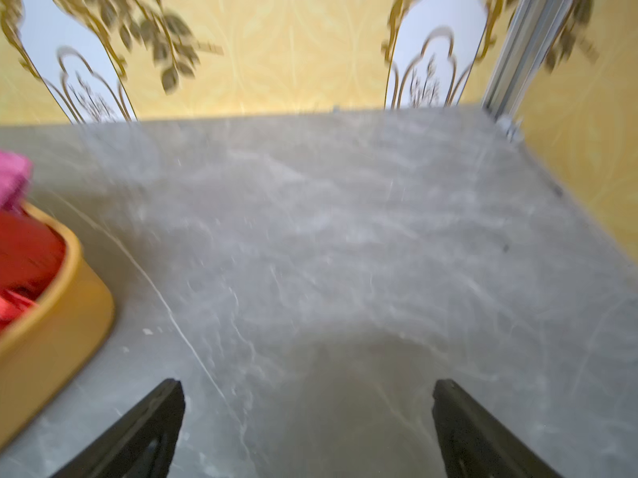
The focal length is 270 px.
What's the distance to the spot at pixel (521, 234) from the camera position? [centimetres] 26.6
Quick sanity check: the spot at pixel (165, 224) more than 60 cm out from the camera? Nope.
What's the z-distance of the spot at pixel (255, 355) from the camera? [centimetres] 18.9
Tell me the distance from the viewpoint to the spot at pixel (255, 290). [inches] 8.7
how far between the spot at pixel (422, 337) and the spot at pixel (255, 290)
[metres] 0.132
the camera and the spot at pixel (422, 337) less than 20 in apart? Yep.
